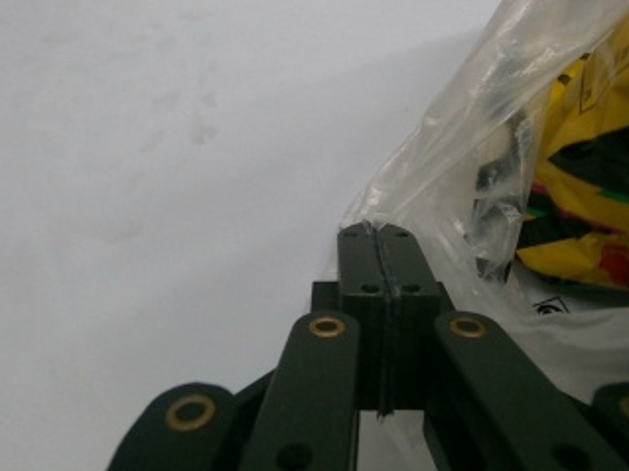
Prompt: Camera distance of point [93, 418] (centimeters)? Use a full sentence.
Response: Point [93, 418] has a depth from the camera of 13.2 cm.

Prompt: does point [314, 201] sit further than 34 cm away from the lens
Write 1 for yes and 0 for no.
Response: 0

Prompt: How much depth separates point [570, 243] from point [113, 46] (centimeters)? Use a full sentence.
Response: Along the optical axis, point [113, 46] is offset behind point [570, 243] by 12.4 cm.

